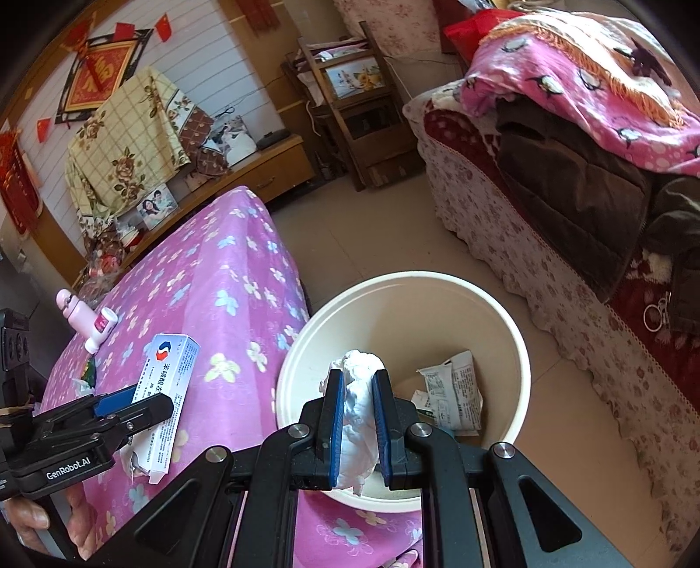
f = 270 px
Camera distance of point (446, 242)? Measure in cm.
87.2
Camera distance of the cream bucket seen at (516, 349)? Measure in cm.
21.5
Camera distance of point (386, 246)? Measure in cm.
97.1
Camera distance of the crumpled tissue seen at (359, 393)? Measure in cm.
11.4
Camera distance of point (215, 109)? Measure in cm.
111.8
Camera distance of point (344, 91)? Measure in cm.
98.5
